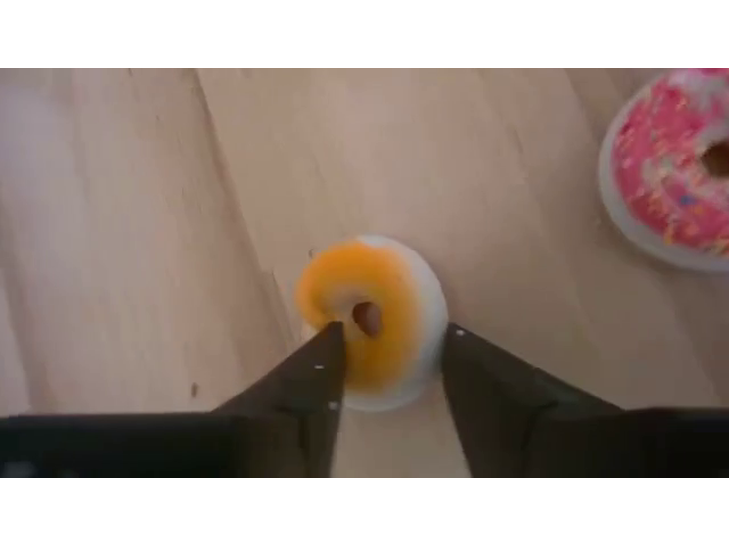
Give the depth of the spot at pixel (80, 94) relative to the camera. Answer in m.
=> 0.159m.
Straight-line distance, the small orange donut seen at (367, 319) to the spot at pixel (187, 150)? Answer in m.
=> 0.097m.
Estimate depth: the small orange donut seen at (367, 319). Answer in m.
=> 0.106m.
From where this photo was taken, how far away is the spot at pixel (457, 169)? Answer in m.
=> 0.109m.
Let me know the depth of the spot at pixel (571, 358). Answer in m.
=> 0.099m.
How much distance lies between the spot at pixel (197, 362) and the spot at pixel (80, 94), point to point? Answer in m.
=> 0.128m.
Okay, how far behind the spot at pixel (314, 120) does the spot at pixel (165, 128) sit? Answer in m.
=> 0.020m.
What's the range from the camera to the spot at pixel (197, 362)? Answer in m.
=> 0.137m.
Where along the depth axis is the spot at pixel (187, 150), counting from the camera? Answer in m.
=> 0.140m.
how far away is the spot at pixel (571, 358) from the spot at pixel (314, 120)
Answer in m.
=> 0.106m.
